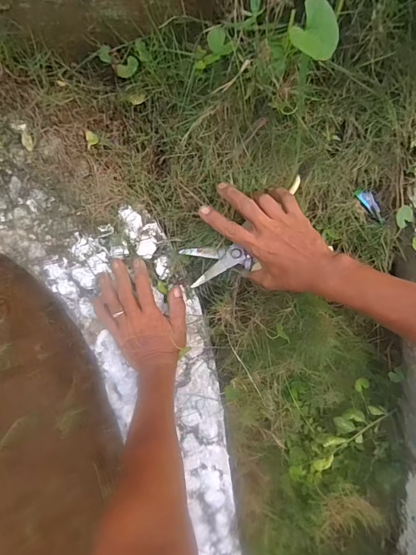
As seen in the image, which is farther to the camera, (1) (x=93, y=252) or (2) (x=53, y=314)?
(2) (x=53, y=314)

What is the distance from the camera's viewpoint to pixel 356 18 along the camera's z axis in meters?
0.400

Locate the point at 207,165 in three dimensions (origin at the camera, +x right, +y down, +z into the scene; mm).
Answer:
(-1, -136, 451)

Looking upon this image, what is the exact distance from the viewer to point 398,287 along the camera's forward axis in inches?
13.80

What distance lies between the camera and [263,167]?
0.449m

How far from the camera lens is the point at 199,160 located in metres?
0.451

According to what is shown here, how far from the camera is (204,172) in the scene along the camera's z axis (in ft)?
1.493

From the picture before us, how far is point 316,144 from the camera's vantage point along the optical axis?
1.495 ft

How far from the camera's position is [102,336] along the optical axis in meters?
0.508

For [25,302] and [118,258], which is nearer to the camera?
[118,258]

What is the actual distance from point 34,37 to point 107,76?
84 mm

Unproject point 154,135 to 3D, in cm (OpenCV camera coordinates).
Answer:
(-6.6, -17.6, 46.2)

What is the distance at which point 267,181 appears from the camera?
1.485 ft

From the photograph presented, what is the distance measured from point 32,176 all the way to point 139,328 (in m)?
0.231

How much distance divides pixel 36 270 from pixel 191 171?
0.777ft

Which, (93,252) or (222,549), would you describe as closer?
(93,252)

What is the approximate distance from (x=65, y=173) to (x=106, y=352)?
24.0cm

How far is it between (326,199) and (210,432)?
376mm

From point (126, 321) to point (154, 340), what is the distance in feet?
0.145

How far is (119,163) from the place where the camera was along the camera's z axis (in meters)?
0.461

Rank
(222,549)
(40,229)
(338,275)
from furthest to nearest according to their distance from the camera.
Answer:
(222,549), (40,229), (338,275)

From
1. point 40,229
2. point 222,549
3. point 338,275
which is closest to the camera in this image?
point 338,275

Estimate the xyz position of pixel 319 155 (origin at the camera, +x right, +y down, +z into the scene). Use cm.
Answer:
(13.9, -15.2, 46.4)
